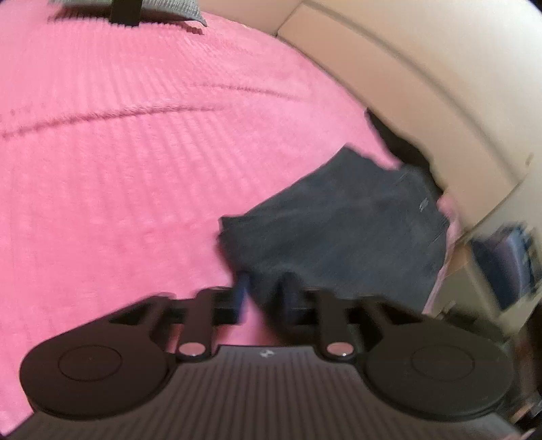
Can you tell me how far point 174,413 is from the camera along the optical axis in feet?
0.137

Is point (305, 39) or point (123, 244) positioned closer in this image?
point (123, 244)

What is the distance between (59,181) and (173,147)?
0.117m

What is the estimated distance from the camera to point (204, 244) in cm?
18.5

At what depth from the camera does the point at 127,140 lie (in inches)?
7.88

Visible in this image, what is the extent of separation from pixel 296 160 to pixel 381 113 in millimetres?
904

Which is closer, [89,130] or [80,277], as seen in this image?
[80,277]

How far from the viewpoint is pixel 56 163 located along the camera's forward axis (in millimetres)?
146

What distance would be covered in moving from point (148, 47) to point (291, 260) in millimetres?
447

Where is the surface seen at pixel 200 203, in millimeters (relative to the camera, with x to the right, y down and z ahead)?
(-58, -16, 206)

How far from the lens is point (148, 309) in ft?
0.268

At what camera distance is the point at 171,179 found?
204mm

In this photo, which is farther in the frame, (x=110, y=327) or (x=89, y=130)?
(x=89, y=130)

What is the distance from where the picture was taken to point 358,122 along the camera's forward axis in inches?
26.49

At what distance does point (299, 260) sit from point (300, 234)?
0.022m

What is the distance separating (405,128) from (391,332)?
1.112 metres

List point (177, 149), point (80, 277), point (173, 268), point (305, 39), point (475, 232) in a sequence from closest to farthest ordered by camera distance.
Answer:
point (80, 277) < point (173, 268) < point (177, 149) < point (475, 232) < point (305, 39)

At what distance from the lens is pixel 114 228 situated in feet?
0.496

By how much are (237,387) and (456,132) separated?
113.2 centimetres

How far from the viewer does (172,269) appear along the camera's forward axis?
160 mm

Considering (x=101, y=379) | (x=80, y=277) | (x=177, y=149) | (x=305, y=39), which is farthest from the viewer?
(x=305, y=39)

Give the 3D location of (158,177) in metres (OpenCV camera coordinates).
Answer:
(-0.094, -0.039, 0.197)

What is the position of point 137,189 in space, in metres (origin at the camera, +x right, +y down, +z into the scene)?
(-0.104, -0.026, 0.179)
